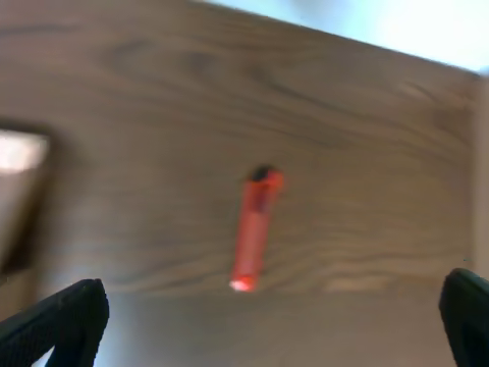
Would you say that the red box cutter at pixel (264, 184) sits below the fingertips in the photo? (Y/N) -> N
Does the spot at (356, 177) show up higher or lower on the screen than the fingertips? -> higher
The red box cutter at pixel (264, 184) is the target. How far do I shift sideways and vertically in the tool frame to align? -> 0.1 inches to the left, 4.0 inches down
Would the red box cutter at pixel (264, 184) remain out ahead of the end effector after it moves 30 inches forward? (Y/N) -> N
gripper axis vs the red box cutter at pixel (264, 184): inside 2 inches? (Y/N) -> N
